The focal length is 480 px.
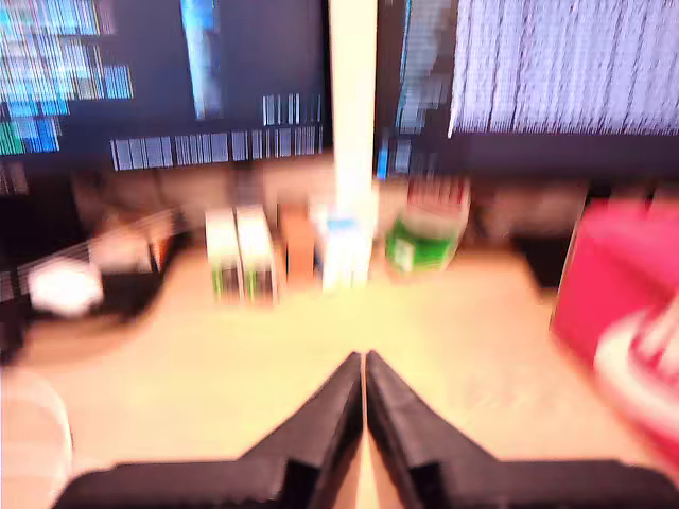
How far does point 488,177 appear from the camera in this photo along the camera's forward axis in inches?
20.05

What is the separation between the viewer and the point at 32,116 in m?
0.441

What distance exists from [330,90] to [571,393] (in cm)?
40.6

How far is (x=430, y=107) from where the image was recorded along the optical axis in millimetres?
491

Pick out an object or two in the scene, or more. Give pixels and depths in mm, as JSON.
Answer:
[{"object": "red shoebox", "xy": [615, 298], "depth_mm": 352}]

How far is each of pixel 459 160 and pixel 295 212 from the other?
22.4 centimetres

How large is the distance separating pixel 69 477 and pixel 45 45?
1.185 ft

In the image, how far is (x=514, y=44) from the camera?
0.458 metres

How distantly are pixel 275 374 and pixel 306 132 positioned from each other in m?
0.302

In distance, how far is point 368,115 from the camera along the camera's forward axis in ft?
1.886

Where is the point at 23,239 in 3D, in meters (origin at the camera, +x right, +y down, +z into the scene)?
(-0.326, -0.025, 0.480)

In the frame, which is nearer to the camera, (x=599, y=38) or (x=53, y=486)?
(x=53, y=486)

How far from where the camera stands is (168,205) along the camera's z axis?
619mm

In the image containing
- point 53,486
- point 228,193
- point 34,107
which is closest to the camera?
point 53,486

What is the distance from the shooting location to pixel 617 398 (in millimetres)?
349

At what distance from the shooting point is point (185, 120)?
0.496 meters

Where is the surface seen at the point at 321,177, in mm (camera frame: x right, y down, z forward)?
(-40, -116, 639)
